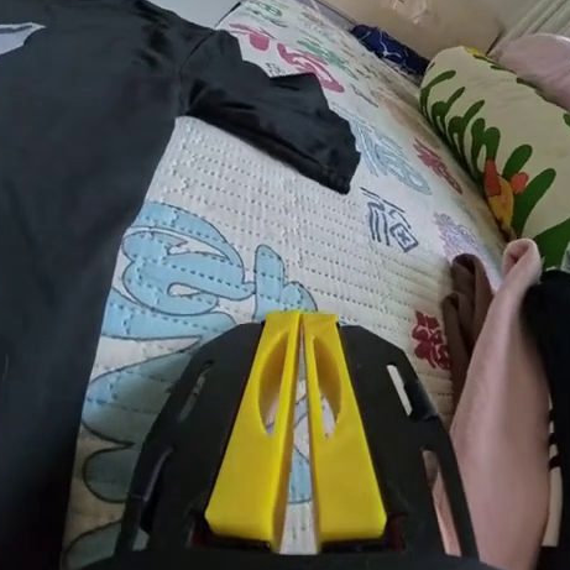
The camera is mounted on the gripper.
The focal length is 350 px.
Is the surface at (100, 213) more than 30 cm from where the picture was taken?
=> No.
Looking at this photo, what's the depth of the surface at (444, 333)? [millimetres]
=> About 330 mm.
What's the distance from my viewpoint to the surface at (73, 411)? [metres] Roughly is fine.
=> About 0.14 m.
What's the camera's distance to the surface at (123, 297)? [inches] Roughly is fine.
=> About 7 in.
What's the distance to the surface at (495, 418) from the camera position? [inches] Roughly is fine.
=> About 8 in.
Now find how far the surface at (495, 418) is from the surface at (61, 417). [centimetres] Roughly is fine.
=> About 26 cm.
